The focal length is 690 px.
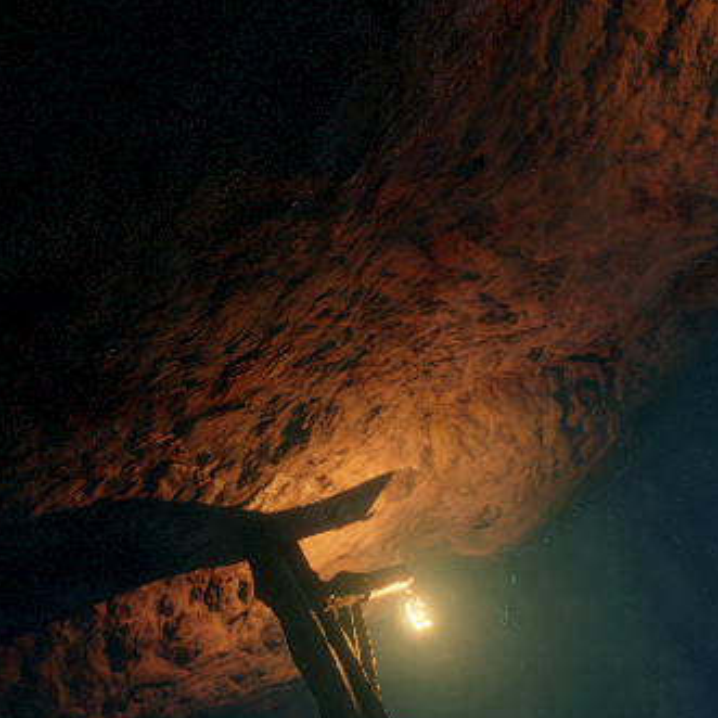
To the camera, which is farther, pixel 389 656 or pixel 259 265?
pixel 389 656

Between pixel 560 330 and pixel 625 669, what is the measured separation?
25.0ft

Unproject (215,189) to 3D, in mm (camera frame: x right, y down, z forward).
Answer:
(-706, -823, 3258)

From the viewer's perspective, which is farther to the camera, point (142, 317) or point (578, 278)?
point (578, 278)

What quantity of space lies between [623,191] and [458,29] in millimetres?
2873

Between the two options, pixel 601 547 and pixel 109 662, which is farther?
pixel 601 547

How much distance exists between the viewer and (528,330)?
711 cm

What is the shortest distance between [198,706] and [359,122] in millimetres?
7193

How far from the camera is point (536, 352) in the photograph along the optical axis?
25.2 ft

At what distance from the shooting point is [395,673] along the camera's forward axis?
1126 cm

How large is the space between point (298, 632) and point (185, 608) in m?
1.76

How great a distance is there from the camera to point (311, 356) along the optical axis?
17.4ft

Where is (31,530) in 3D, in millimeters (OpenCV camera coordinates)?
(-2306, 1201, 4604)

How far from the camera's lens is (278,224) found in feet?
12.4

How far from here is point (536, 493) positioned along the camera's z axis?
9.29 metres

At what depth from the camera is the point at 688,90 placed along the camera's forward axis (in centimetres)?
547

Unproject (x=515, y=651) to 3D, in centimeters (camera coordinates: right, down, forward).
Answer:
(233, 459, 1176)

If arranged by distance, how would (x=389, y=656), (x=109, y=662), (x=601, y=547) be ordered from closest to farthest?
(x=109, y=662)
(x=389, y=656)
(x=601, y=547)

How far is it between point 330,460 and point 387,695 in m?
7.01

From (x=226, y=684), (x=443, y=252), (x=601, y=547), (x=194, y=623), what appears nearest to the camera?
(x=443, y=252)

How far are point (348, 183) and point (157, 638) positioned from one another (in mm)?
5130

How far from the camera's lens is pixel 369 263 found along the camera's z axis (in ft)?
16.7

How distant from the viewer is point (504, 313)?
260 inches
